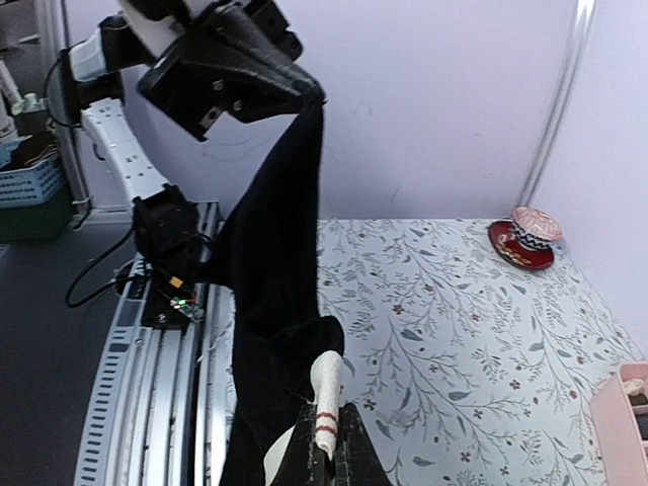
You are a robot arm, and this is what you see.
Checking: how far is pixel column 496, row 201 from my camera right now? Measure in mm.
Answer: 780
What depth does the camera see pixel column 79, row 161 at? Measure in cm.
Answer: 55.9
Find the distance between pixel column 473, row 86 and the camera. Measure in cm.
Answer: 59.1
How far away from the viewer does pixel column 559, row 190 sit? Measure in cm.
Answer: 66.2
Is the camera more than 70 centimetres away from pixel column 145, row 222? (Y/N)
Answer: N
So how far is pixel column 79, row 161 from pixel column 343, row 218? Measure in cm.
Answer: 57.7
